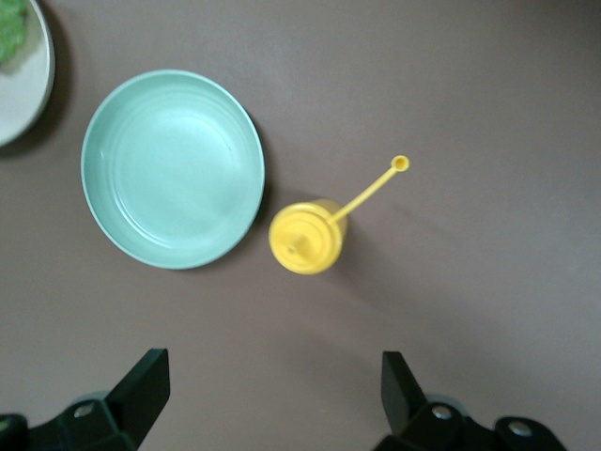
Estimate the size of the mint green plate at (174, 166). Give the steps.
True size ≈ 19.9 cm
Edge pixels: (173, 70), (173, 268)
Apparent size = 268 - 70 = 198 px
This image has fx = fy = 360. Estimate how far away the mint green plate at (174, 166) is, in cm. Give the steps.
Distance = focal length * true size / apparent size = 360 * 19.9 / 198 = 36.2 cm
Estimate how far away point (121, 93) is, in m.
0.368
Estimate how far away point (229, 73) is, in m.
0.375
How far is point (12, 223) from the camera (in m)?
0.431
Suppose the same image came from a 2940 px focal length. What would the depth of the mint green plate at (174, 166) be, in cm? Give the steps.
Distance = focal length * true size / apparent size = 2940 * 19.9 / 198 = 295.5 cm
